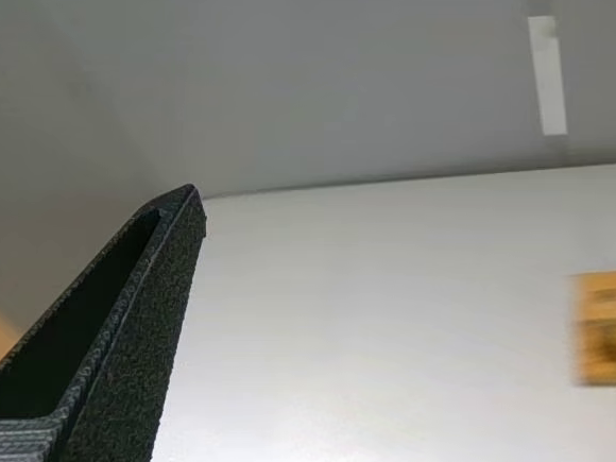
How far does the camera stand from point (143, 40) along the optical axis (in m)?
0.62

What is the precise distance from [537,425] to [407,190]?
0.28 meters

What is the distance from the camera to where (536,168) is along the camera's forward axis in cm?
62.2

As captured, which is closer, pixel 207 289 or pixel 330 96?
pixel 330 96

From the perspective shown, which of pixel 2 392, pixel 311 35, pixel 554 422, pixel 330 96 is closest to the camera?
pixel 2 392

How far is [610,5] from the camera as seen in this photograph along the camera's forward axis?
48.3 centimetres

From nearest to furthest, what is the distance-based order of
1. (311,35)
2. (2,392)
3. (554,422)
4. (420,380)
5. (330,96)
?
(2,392) < (554,422) < (420,380) < (311,35) < (330,96)

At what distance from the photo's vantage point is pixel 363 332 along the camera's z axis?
0.57 m

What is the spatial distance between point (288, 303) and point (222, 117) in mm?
187

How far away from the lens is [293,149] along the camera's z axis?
2.220 feet

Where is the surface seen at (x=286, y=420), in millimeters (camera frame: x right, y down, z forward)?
(-15, 146, 541)

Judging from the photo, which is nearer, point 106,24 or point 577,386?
point 577,386

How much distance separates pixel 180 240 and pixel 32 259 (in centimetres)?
88.0

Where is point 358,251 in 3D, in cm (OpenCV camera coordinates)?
(4.9, 1.9, 63.4)

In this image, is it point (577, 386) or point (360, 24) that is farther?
point (360, 24)

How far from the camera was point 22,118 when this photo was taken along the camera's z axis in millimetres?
729

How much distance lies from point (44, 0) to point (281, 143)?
9.09 inches

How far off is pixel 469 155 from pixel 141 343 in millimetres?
563

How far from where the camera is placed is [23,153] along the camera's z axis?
2.528 feet

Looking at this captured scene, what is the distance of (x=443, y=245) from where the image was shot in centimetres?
60.1

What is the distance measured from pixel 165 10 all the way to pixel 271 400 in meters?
0.33

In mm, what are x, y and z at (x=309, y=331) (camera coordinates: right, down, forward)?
(4, 86, 592)

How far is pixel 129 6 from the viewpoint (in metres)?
0.59
